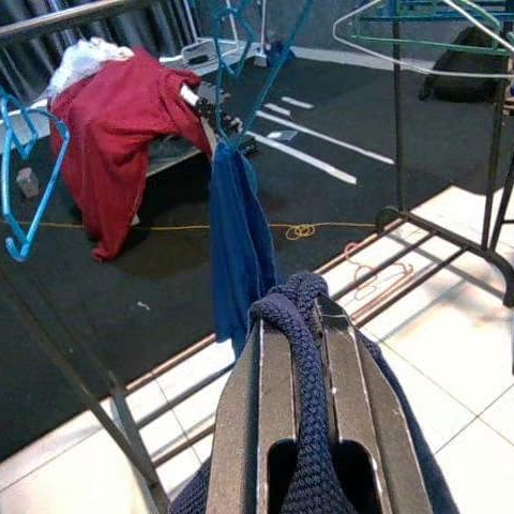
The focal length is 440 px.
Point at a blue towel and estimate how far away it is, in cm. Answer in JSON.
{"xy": [240, 248], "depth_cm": 73.5}
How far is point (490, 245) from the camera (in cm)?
126.6
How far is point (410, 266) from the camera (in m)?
1.36
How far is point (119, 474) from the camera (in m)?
1.01
